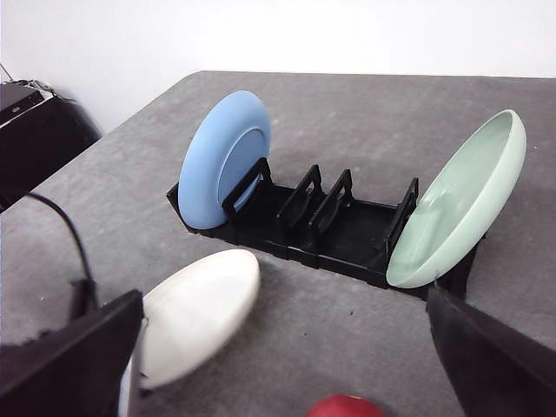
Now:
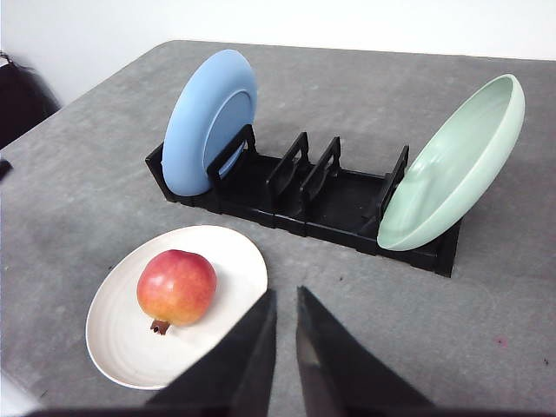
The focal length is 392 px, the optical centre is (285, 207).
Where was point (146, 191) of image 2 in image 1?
[169, 222]
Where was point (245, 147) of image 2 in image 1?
[261, 178]
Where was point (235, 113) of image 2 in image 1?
[249, 149]
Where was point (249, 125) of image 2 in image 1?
[264, 158]
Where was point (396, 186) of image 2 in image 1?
[408, 217]
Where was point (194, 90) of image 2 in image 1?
[205, 133]
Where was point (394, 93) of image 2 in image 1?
[411, 118]
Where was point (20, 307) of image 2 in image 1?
hidden
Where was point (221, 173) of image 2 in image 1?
[236, 206]
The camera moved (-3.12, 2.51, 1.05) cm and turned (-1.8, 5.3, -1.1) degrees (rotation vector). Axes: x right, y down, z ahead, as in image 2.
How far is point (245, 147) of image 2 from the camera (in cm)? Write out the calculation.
In image 1: (261, 178)
Lens distortion: small
Without the rotation = (261, 178) rotated by (1.8, -5.3, 1.1) degrees = (225, 164)
Shift in x = 225 - 245 = -20 px
Pixels from centre = 225 - 285 = -60 px
Depth = (focal length * move right - pixels from centre * move ahead) / shift = (392 * (-3.12) - (-60) * 1.05) / (-20) = (-1223.04 - (-63)) / (-20) = -1160.04 / (-20) = 58.0 cm
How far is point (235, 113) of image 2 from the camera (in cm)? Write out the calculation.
In image 1: (249, 149)
Lens distortion: small
Without the rotation = (249, 149) rotated by (1.8, -5.3, 1.1) degrees = (213, 134)
Shift in x = 213 - 235 = -22 px
Pixels from centre = 213 - 285 = -72 px
Depth = (focal length * move right - pixels from centre * move ahead) / shift = (392 * (-3.12) - (-72) * 1.05) / (-22) = (-1223.04 - (-75.6)) / (-22) = -1147.44 / (-22) = 52.2 cm
